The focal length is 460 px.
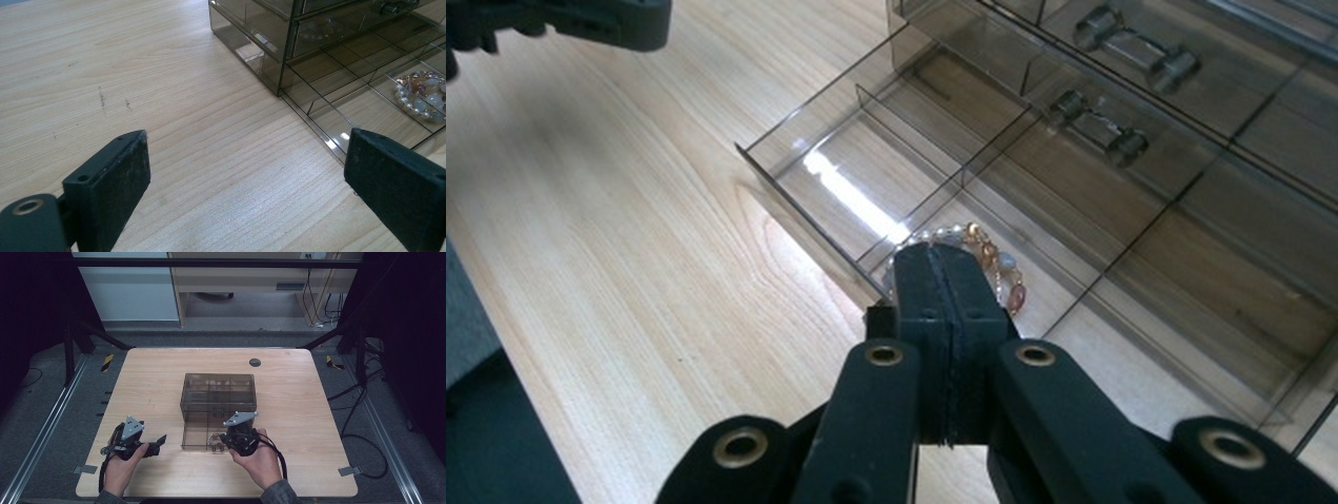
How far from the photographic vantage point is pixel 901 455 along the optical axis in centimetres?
5.1

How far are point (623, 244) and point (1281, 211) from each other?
0.261 m

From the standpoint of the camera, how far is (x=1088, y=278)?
7.55 inches

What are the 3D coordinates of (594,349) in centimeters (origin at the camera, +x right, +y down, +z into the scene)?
(-13.1, 4.3, 20.0)

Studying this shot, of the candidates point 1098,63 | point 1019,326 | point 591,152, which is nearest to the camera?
point 1098,63

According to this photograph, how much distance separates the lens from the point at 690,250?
0.712ft

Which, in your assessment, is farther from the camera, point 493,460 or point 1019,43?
point 493,460

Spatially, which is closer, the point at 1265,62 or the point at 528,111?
the point at 1265,62

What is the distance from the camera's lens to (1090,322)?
0.184 m

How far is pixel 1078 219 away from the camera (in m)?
0.203

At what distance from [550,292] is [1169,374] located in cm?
27.2

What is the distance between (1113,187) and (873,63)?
0.144 m

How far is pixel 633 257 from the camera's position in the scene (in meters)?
0.219

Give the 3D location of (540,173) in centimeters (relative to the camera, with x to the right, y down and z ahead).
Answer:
(-19.2, -4.3, 24.8)

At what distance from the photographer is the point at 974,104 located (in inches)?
9.29

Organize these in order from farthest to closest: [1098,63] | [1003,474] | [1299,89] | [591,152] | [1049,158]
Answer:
[591,152] > [1049,158] > [1098,63] > [1299,89] > [1003,474]

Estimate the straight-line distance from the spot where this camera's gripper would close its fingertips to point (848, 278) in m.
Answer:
0.095

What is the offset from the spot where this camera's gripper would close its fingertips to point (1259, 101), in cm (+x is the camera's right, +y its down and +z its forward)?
(8.7, -4.6, 0.6)

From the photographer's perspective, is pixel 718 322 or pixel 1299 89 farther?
pixel 718 322

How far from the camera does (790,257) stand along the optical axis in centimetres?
21.0

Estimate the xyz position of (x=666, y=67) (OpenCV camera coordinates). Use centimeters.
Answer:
(-13.6, -11.1, 27.4)

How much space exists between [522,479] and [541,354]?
9.9 cm

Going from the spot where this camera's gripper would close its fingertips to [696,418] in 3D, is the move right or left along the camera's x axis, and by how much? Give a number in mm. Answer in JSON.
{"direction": "left", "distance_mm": 87}

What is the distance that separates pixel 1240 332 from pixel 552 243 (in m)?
0.312

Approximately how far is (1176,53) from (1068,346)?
109mm

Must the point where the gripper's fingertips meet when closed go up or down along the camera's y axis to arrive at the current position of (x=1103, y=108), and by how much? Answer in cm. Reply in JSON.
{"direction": "up", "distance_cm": 5.6}

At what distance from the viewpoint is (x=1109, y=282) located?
190 millimetres
